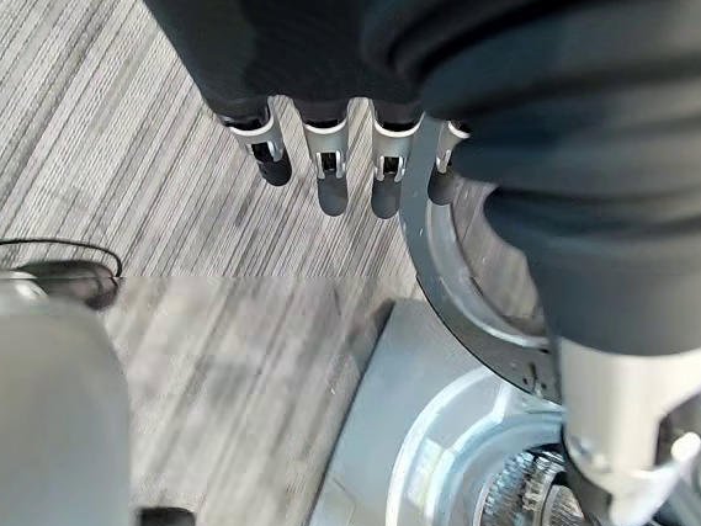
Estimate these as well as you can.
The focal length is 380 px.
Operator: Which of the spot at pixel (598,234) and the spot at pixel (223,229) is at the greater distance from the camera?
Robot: The spot at pixel (223,229).
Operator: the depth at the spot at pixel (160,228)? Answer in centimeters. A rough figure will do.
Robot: 58 centimetres.
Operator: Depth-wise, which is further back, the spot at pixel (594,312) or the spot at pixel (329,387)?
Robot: The spot at pixel (329,387).
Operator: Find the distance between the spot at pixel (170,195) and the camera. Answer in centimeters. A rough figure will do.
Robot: 58 centimetres.
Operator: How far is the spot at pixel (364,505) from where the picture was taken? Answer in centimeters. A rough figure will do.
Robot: 59 centimetres.
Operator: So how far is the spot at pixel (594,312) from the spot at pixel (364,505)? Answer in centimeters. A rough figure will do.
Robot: 65 centimetres.
